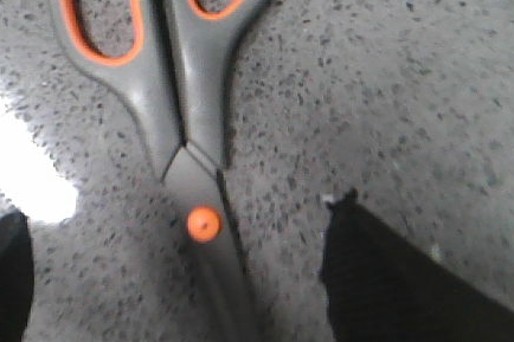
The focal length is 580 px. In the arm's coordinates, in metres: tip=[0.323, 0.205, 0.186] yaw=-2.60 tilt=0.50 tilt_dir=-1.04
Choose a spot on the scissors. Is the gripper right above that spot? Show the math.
Scissors: at (169, 78)
Spot straight below the gripper: (184, 223)
Error right in the image ≈ -0.004 m
Error up in the image ≈ 0.044 m
Image right, in the arm's axes = (cos(yaw), sin(yaw)) = (cos(-2.60), sin(-2.60)) = (-0.857, -0.516)
Image up, in the arm's axes = (-sin(yaw), cos(yaw)) = (0.516, -0.857)
Move = error right × image right + error up × image up = -0.004 × (-0.857, -0.516) + 0.044 × (0.516, -0.857) = (0.026, -0.036) m
Goal = tip + move = (0.323, 0.205) + (0.026, -0.036) = (0.349, 0.169) m
Length of the move = √(0.026² + (-0.036)²) = 0.044 m
Lined up (within 0.02 m)? 0.044 ≥ 0.02, so no
